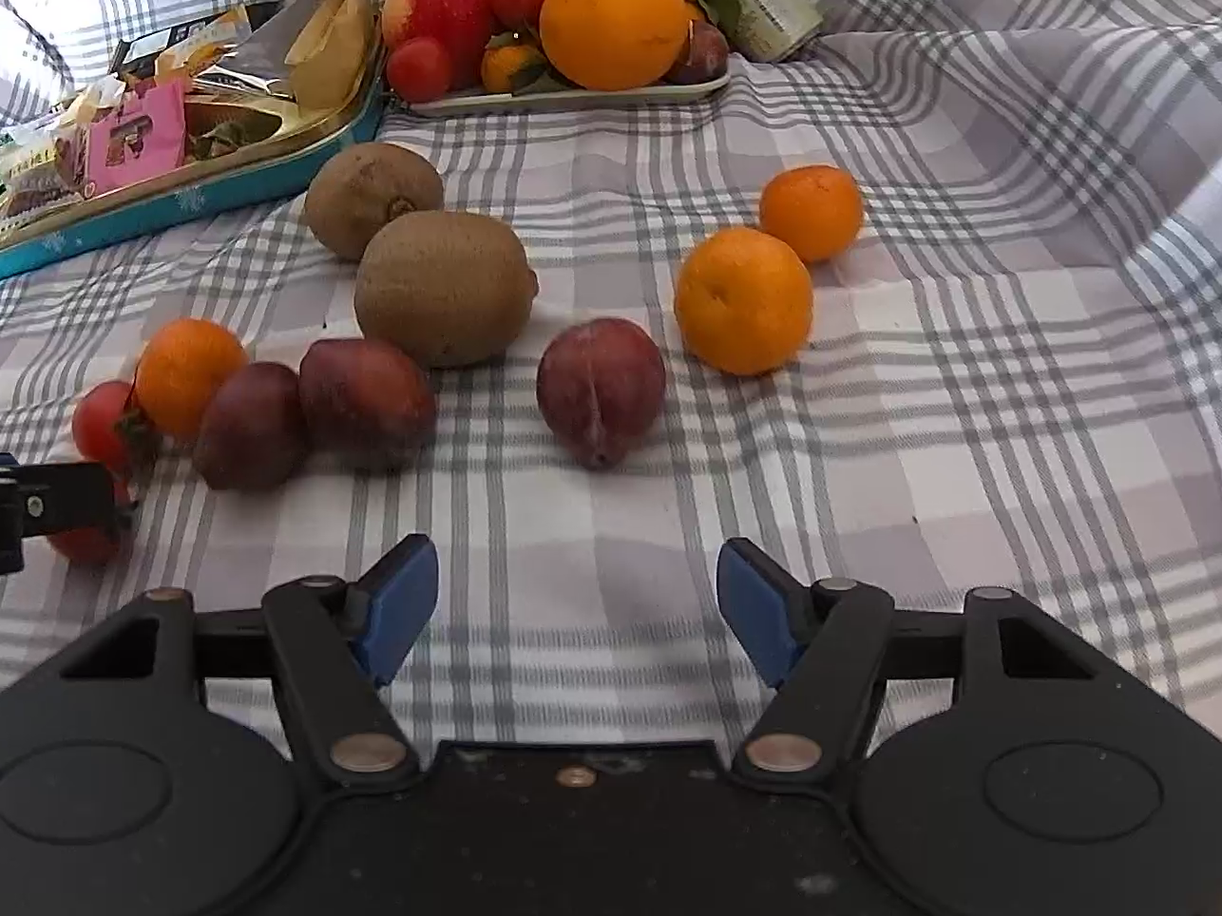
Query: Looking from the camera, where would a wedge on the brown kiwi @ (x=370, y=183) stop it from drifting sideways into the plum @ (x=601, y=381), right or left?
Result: right
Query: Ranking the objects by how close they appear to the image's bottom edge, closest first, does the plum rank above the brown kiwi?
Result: yes
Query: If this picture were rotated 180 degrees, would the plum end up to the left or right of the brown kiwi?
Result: left
